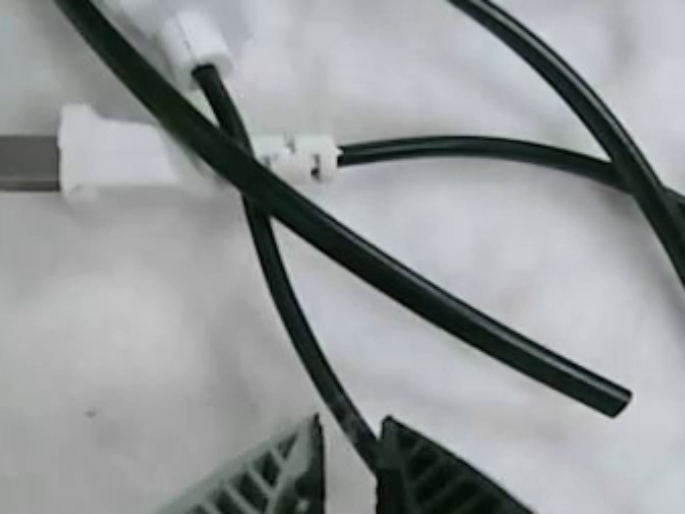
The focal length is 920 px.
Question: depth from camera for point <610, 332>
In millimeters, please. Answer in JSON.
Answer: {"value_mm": 130}

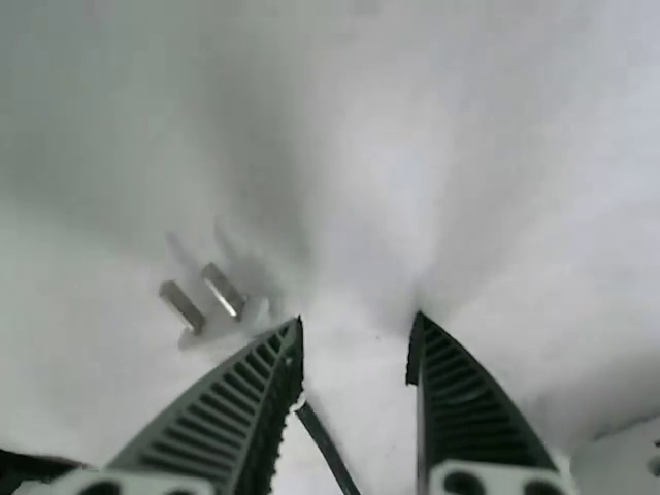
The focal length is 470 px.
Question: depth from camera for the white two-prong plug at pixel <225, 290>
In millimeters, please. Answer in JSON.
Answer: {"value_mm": 124}

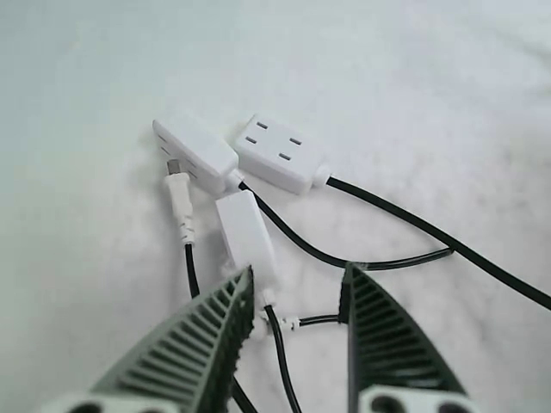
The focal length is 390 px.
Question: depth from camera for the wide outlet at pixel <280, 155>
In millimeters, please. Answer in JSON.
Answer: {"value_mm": 192}

